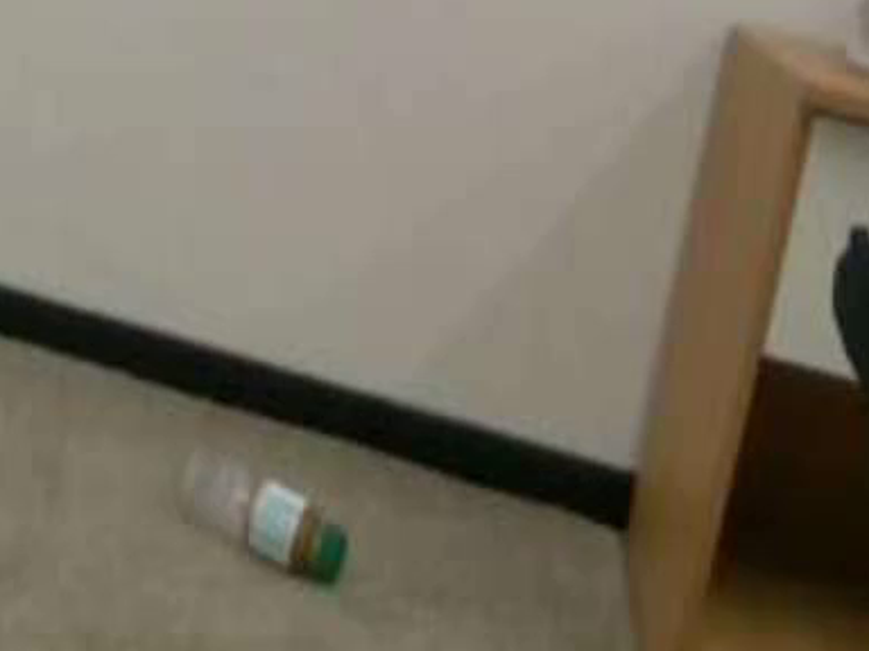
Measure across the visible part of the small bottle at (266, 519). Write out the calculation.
True size ≈ 17.2 cm
Opposite edges: (185, 477), (345, 560)
Size in pixels = √((345 - 185)² + (560 - 477)²) = 180 px
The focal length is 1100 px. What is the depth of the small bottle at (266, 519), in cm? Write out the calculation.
Depth = focal length × true size / size in pixels = 1100 × 17.2 / 180 = 105.1 cm
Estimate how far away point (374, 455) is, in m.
1.260
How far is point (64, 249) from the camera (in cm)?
129.2
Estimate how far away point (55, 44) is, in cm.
123.1
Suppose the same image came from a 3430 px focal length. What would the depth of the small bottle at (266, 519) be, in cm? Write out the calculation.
Depth = focal length × true size / size in pixels = 3430 × 17.2 / 180 = 327.8 cm
